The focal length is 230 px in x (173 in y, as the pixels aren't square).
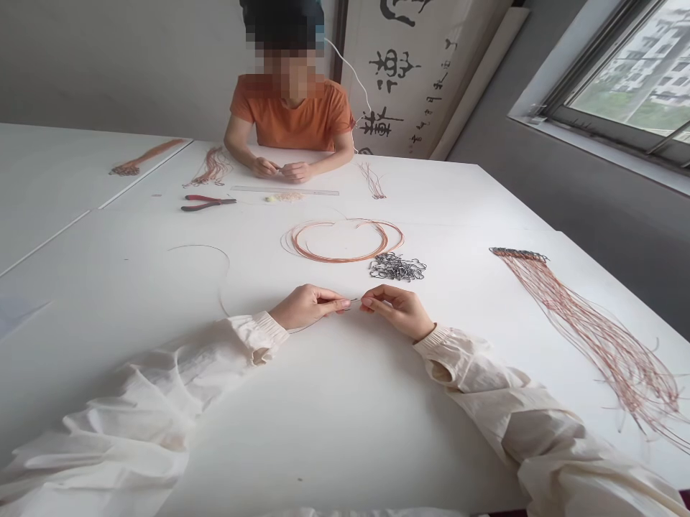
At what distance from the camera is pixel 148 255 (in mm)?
445

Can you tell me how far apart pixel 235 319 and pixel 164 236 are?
0.35m

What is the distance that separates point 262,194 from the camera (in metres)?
0.64

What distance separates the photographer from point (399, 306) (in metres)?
0.35

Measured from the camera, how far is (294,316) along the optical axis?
0.31 metres

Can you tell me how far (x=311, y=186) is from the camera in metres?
0.70

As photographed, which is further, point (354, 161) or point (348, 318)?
point (354, 161)

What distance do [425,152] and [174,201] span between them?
1732 mm

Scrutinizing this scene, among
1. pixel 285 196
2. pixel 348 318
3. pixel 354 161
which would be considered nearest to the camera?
pixel 348 318

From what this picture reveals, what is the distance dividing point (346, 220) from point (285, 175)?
0.29 metres

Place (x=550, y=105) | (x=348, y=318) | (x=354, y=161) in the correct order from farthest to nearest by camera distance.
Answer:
(x=550, y=105), (x=354, y=161), (x=348, y=318)

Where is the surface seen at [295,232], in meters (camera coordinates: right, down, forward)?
(-0.115, -0.080, 0.527)

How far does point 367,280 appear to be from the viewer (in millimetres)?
446

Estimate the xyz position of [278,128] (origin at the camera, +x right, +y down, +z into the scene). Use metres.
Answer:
(-0.235, -0.609, 0.804)

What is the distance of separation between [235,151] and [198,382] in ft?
2.83

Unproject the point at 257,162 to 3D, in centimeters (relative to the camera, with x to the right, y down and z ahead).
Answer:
(-25.0, -36.5, 65.5)

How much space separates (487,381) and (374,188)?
0.69 meters

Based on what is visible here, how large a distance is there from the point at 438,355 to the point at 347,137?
3.011 feet

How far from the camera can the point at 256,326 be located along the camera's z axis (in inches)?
11.39

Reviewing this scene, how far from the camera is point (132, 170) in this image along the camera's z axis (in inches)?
25.81

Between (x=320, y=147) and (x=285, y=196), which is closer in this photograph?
(x=285, y=196)

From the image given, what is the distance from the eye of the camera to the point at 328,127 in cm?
79.9
